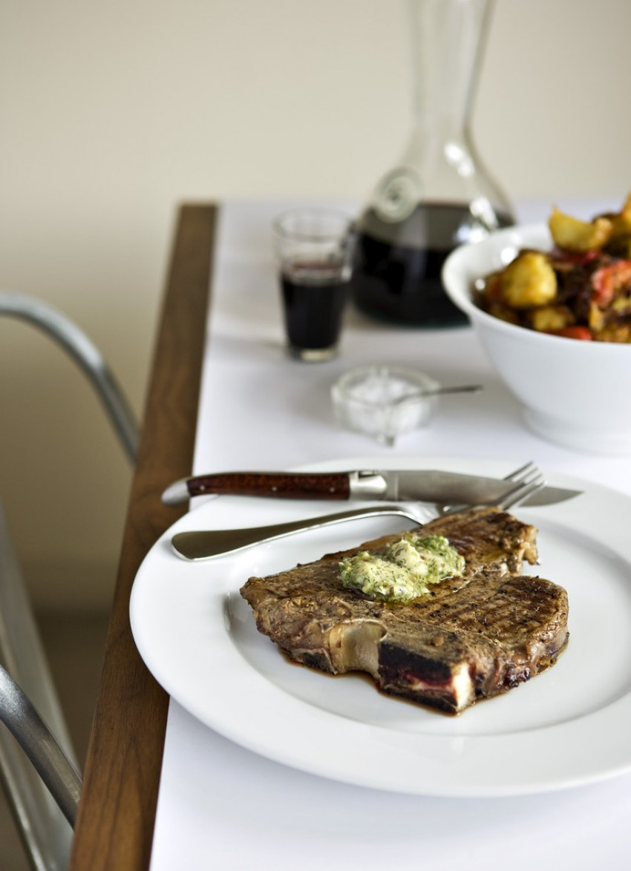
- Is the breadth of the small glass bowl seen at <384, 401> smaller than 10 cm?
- yes
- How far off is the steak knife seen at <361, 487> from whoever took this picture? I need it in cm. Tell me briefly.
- Depth: 85.9 cm.
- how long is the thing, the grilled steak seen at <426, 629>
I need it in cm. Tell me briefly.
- Looks like 14.7 cm.
